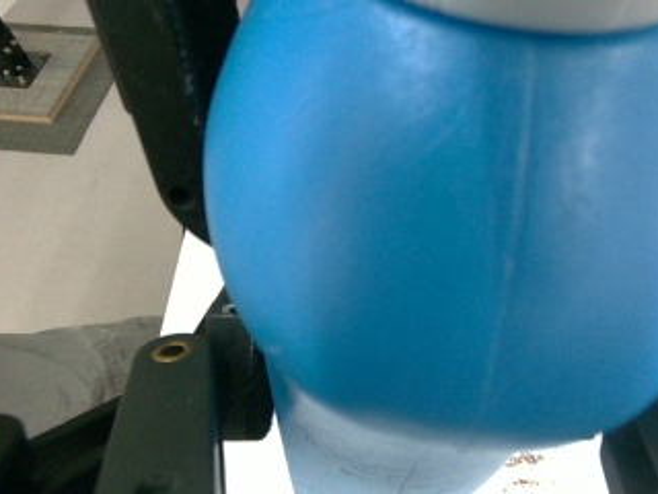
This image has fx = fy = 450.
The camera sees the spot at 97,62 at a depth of 1.571m.
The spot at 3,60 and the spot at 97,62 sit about 0.265m from each other.
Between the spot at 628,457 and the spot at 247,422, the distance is 0.061m.
